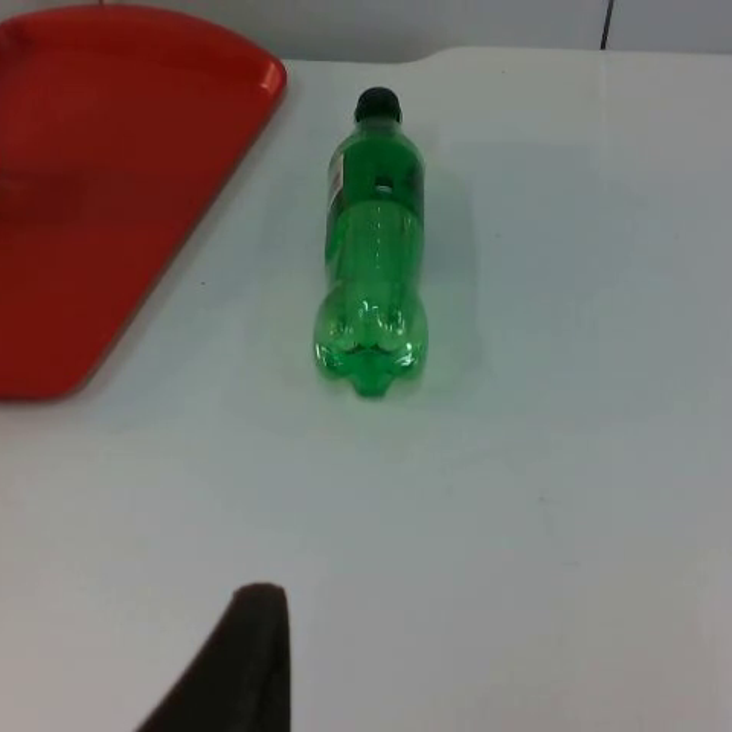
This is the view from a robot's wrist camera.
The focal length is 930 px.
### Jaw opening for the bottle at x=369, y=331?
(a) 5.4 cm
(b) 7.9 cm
(a)

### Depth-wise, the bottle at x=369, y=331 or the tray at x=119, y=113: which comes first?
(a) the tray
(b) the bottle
(b)

